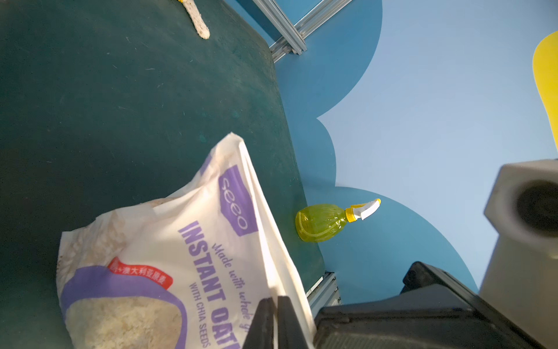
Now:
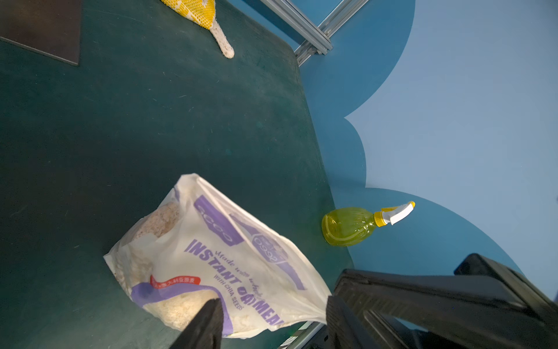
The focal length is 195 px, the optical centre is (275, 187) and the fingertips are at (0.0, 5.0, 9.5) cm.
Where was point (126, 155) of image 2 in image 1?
[76, 126]
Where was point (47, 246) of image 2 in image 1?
out of view
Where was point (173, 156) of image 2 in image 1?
[138, 135]
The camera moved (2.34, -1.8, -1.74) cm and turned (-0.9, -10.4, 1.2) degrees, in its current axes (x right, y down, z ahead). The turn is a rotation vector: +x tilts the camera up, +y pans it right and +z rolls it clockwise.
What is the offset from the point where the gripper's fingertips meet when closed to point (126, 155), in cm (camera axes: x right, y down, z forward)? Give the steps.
In image 1: (76, 126)
Lens distortion: small, but non-square pixels can throw off triangulation
Estimated depth ≈ 24.2 cm
Right of the camera ≈ -18.5 cm
Down from the camera ≈ -3.8 cm
Offset = (right, down, depth) − fingertips = (-18.5, -3.8, 24.2) − (0.0, 5.0, 9.5) = (-18.5, -8.8, 14.7) cm
Between the fingers? no
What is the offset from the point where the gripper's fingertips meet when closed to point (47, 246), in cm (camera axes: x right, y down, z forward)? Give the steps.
In image 1: out of view, so can't triangulate
Estimated depth ≈ 18.1 cm
Right of the camera ≈ -21.3 cm
Down from the camera ≈ 5.0 cm
Offset = (right, down, depth) − fingertips = (-21.3, 5.0, 18.1) − (0.0, 5.0, 9.5) = (-21.3, 0.0, 8.6) cm
Between the fingers? no
